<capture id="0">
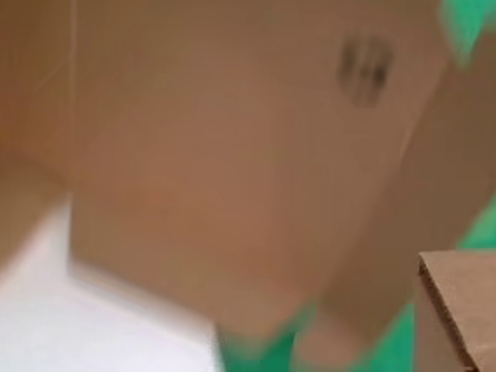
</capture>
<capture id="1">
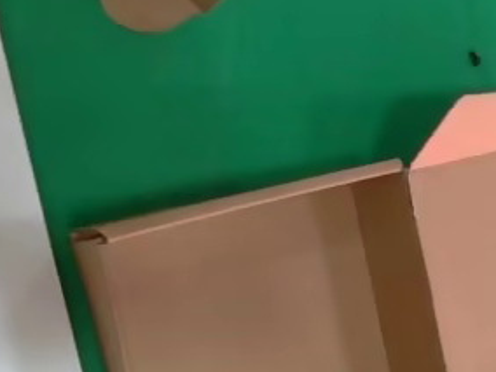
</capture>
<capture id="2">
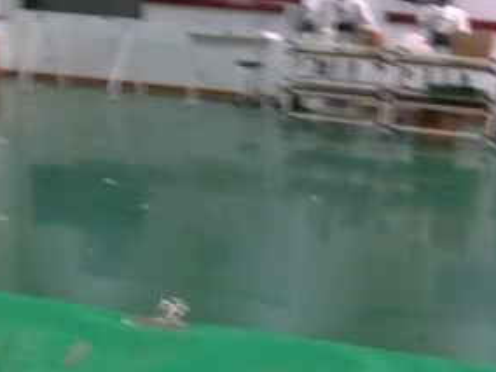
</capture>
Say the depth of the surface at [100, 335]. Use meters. 0.738 metres.
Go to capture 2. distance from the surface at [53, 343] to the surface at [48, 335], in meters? 0.021 metres.
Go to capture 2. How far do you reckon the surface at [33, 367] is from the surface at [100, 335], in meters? 0.086 metres.
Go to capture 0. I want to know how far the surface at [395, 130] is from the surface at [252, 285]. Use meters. 0.167 metres.
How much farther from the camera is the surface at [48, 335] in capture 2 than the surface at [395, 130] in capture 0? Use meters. 0.407 metres.
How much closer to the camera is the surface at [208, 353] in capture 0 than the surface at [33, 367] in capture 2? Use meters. 0.247 metres.
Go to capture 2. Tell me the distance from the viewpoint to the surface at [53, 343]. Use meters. 0.718 metres.
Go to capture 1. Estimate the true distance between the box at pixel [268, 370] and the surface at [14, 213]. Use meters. 0.144 metres.
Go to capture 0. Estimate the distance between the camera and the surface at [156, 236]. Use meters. 0.456 metres.
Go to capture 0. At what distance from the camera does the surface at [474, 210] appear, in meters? 0.336 metres.
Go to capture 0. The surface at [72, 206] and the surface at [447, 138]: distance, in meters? 0.252 metres.
